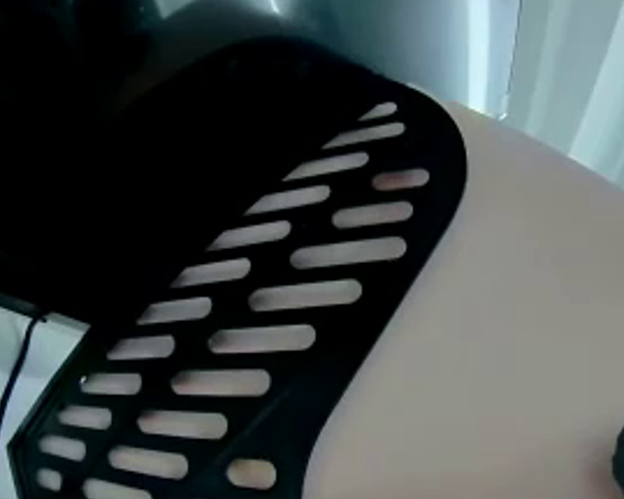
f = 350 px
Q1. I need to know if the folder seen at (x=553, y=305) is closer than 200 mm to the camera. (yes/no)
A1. Yes

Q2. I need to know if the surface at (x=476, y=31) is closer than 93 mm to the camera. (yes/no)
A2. No

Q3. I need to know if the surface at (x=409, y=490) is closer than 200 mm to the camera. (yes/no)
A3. Yes

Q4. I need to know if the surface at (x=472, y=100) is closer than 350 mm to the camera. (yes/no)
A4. Yes

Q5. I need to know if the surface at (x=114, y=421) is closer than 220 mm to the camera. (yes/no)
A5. Yes

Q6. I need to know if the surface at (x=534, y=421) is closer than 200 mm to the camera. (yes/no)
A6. Yes

